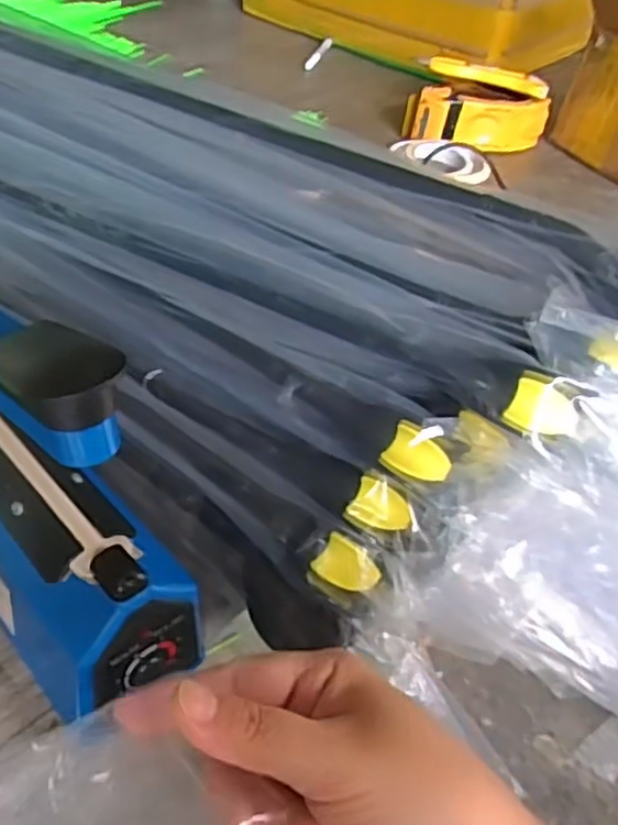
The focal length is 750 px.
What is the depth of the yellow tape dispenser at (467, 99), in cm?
85.7
